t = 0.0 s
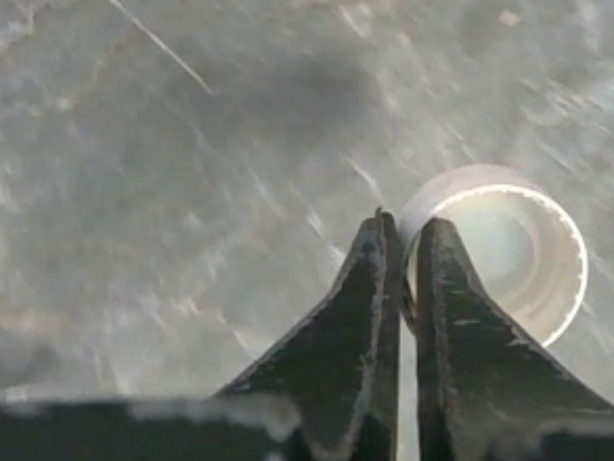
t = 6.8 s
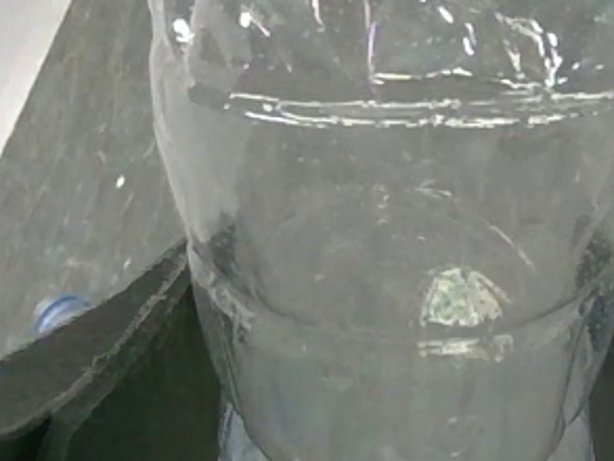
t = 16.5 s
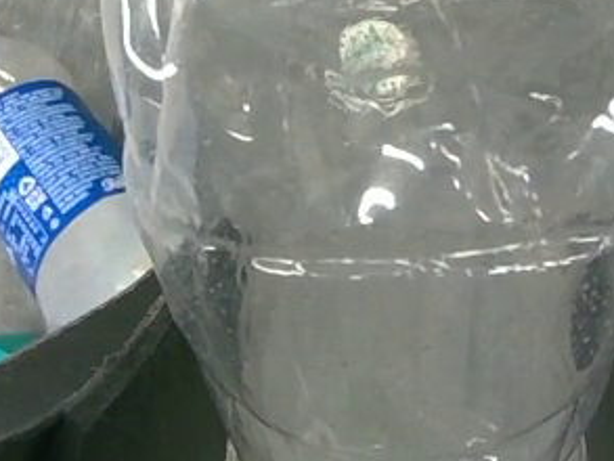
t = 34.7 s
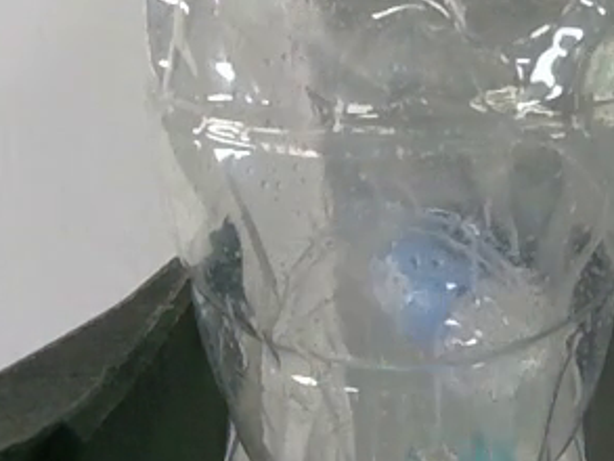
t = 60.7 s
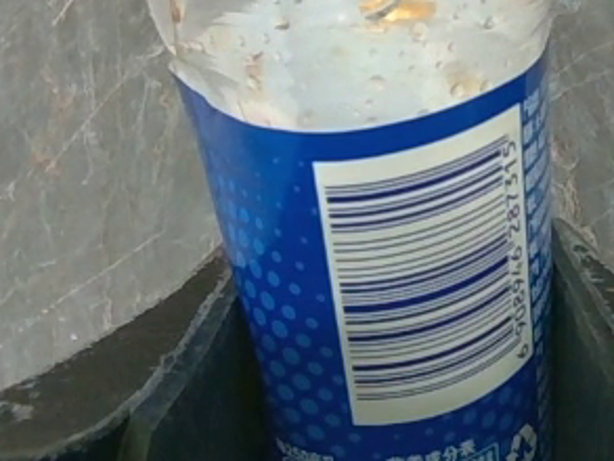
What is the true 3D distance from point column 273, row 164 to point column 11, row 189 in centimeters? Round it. approx 39 centimetres
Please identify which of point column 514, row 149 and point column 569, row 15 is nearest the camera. Point column 514, row 149, by the look of it.
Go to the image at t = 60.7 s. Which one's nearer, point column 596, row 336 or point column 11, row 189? I'd say point column 596, row 336.
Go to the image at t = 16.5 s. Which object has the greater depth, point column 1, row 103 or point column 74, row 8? Farther: point column 74, row 8
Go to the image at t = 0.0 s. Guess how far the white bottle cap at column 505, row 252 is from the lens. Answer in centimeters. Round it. 15 centimetres or so.
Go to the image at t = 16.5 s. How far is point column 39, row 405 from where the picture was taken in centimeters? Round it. 8 centimetres, roughly.
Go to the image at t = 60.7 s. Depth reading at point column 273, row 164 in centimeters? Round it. It's 9 centimetres away.
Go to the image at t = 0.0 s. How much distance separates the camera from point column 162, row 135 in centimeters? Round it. That's 19 centimetres.
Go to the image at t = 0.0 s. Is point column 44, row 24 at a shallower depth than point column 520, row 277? No
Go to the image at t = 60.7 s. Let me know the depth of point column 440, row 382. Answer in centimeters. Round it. It's 10 centimetres away.
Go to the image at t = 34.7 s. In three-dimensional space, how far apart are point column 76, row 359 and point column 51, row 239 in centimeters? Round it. They're about 63 centimetres apart.
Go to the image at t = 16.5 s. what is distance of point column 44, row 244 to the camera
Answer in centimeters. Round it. I'd say 32 centimetres.
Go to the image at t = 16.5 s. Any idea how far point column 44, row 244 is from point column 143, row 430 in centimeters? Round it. Looks like 24 centimetres.
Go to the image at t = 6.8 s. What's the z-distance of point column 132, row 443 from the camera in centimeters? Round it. Depth: 10 centimetres.
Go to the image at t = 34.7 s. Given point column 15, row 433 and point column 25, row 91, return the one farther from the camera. Point column 25, row 91, I'd say.
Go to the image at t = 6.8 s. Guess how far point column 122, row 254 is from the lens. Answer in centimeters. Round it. I'd estimate 54 centimetres.
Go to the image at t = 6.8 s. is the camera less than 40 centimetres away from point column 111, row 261 No
